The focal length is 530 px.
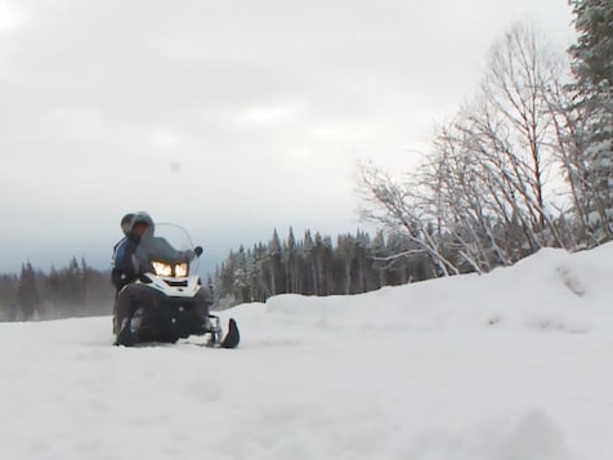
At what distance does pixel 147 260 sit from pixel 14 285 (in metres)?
71.4

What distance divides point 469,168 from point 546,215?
273 centimetres

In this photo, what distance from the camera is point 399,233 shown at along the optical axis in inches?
733

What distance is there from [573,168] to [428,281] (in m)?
6.83

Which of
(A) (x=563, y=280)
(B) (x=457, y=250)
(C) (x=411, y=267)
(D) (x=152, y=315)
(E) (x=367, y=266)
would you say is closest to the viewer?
(D) (x=152, y=315)

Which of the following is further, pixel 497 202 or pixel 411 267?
pixel 411 267

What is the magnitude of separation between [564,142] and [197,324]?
1309 centimetres

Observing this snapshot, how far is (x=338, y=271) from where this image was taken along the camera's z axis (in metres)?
67.5

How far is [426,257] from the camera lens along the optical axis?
19.7 meters

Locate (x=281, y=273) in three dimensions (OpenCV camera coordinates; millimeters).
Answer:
(-3335, 5776, 69293)

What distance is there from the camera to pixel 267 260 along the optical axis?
69.1 metres

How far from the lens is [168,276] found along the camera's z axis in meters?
6.52

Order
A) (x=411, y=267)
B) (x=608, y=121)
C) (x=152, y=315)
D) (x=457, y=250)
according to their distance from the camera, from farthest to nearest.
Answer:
(x=411, y=267) > (x=457, y=250) > (x=608, y=121) > (x=152, y=315)

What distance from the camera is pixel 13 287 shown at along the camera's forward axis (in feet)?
220

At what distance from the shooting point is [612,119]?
15.4 m

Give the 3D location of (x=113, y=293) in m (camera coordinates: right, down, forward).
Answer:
(-2.83, 0.93, 7.63)

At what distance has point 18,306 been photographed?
62.5m

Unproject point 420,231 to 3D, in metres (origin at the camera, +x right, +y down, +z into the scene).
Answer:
(3.95, 0.05, 18.58)

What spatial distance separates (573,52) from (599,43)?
1202mm

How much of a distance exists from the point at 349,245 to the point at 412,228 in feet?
159

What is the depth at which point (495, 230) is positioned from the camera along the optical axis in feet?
58.8

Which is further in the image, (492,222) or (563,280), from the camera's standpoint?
(492,222)

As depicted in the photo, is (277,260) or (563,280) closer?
(563,280)
